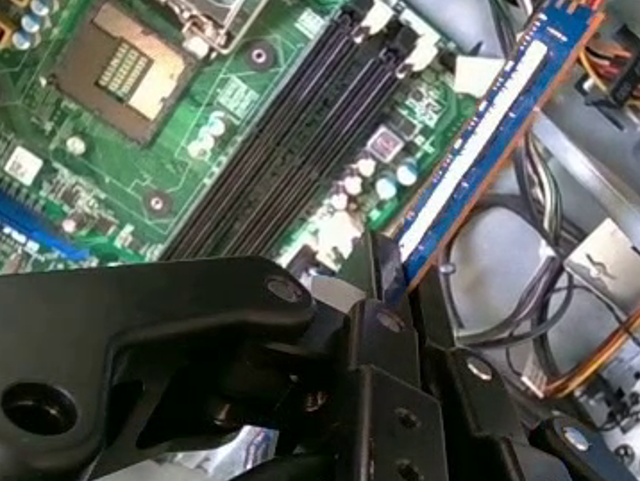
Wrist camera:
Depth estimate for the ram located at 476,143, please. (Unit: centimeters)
around 14.0 cm
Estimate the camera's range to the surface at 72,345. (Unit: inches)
around 3.1 in
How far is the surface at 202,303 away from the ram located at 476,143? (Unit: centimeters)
around 7.0 cm
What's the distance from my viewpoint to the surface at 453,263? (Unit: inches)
around 12.6 in
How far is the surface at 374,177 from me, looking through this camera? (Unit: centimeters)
around 29.2 cm
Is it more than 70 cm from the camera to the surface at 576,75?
nope
